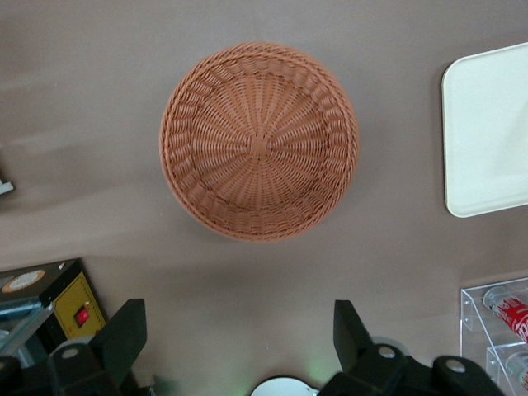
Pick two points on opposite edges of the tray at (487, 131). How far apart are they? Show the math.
Real size ≈ 26.7 cm
Opposite edges: (484, 52), (484, 213)
Size in the image = 213 - 52 = 161 px
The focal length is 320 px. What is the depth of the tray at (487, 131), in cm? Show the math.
Depth = focal length · real size / size in the image = 320 · 26.7 / 161 = 53.1 cm
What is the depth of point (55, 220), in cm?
56.2
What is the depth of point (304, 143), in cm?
51.1
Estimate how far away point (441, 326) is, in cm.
65.6
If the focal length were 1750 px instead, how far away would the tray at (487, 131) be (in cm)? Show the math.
Depth = focal length · real size / size in the image = 1750 · 26.7 / 161 = 290.2 cm
